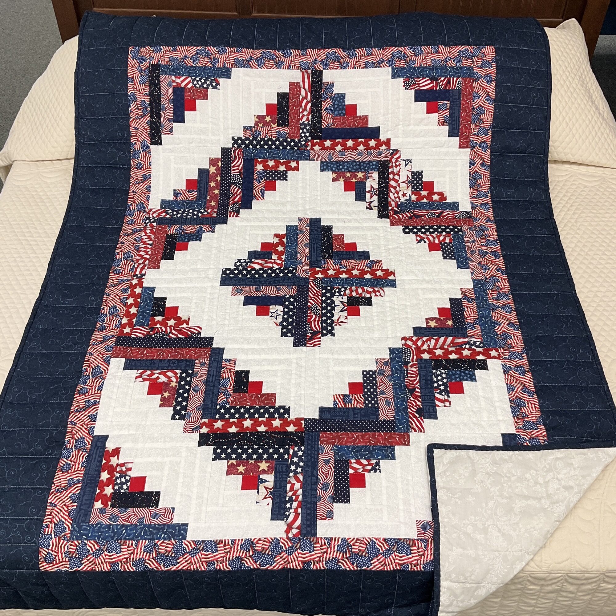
**How far does the navy blue fabric strip at (x=90, y=480) sit from the spot at pixel (x=133, y=410)?**
0.2 meters.

**What is the distance between the camera and the navy blue fabric strip at (x=90, y=480)?**
1.9 meters.

**Which has the larger distance to the camera, the spot at pixel (x=460, y=505) or the spot at pixel (x=549, y=111)?**
The spot at pixel (x=549, y=111).

